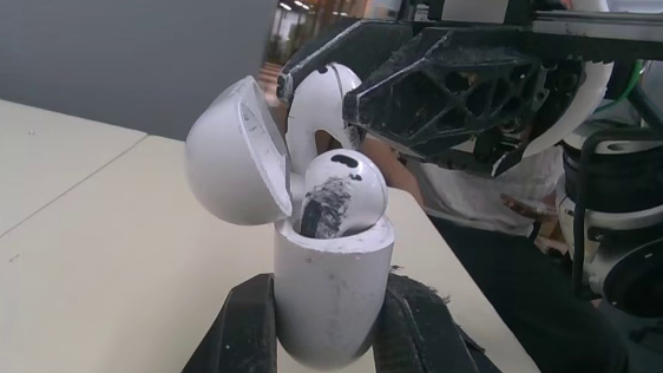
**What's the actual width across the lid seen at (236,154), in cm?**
Roughly 1.8 cm

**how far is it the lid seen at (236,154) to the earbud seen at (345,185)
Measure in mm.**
Roughly 18 mm

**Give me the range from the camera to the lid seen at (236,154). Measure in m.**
Roughly 0.074 m

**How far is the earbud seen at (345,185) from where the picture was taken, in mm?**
Roughly 77 mm

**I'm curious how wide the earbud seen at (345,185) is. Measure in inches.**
Roughly 0.6 in

